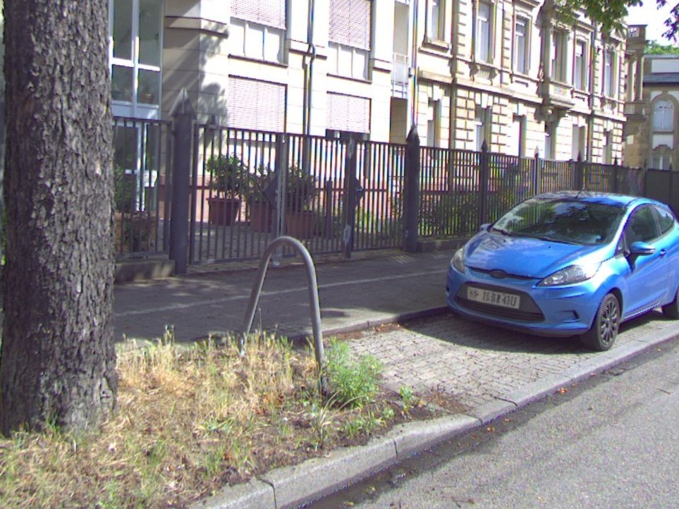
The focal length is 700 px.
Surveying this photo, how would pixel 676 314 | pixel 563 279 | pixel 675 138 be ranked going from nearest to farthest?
1. pixel 563 279
2. pixel 676 314
3. pixel 675 138

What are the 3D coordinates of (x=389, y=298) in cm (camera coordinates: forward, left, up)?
(830, -56, -48)

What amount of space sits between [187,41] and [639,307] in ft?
39.3

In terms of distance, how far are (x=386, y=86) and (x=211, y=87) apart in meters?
7.16

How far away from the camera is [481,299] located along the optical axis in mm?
7327

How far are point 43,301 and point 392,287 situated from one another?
4259 mm

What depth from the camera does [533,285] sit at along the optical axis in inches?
274

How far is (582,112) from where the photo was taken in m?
33.5

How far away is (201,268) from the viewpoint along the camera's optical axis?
377 inches

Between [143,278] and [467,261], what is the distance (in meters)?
3.91

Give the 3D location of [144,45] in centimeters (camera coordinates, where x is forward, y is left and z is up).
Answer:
(1758, 510, 527)

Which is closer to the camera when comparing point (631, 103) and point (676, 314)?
point (676, 314)

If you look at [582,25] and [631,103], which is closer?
[582,25]

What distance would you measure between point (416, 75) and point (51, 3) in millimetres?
20732

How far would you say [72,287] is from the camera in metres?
7.76

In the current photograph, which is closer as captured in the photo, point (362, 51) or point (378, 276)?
point (378, 276)

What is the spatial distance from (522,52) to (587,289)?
80.8 feet

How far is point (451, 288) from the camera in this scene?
787 cm

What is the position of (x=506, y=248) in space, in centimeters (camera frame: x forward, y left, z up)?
(746, -170, 7)

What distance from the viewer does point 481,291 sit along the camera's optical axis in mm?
7302

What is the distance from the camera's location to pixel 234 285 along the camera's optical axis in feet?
27.9

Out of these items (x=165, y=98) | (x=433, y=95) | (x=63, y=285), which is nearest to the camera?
(x=63, y=285)

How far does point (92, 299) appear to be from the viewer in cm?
722
